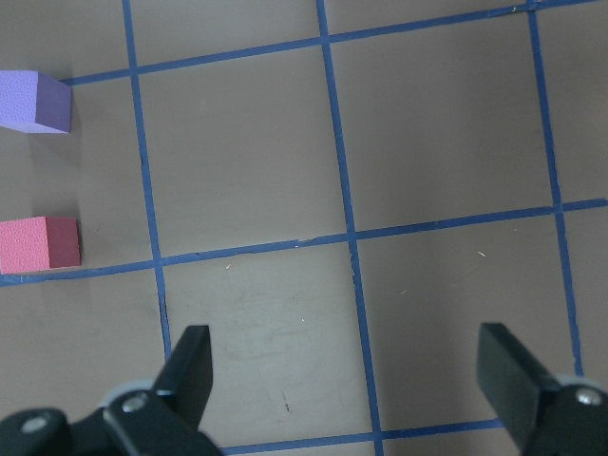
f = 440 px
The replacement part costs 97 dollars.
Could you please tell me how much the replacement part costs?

The replacement part costs 97 dollars.

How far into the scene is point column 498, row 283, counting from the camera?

51.5 cm

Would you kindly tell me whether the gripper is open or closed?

The gripper appears to be open, with its fingers spread apart.

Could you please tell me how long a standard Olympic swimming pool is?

A standard Olympic swimming pool is 50 metres long.

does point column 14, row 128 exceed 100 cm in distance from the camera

nope

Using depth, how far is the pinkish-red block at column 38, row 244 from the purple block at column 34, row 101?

16.1 cm

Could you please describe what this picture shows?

The picture shows a grey surface marked with a grid of blue lines, with two coloured blocks at the left edge and dark gripper fingers at the bottom.

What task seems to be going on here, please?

Possibly picking up or moving blocks.

